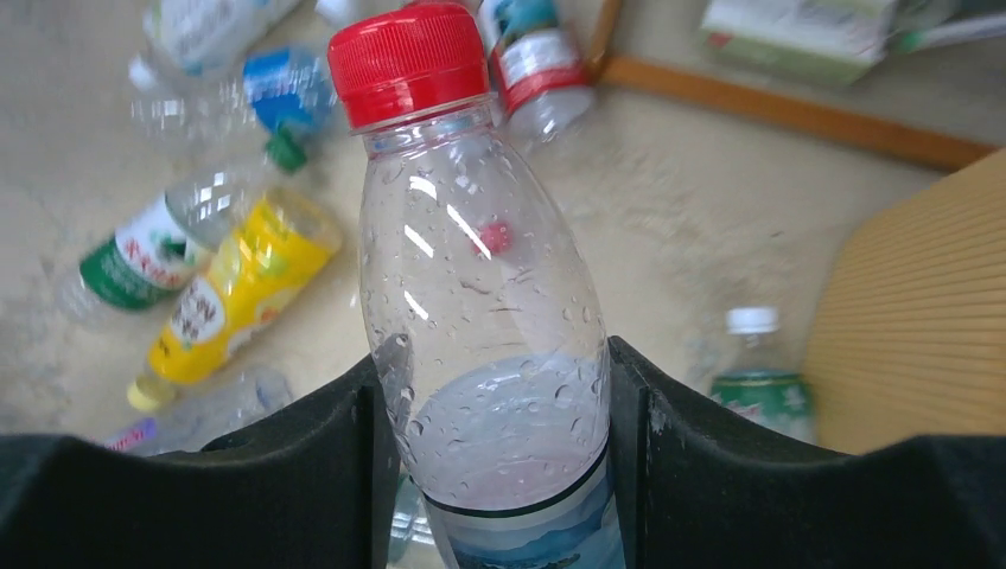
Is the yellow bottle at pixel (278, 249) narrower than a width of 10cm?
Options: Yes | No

Yes

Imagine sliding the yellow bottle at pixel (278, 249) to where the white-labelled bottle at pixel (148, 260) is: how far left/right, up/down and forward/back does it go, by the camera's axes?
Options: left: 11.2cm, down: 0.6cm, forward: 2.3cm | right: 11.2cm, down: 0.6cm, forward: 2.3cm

left: 11.2cm, down: 0.6cm, forward: 2.3cm

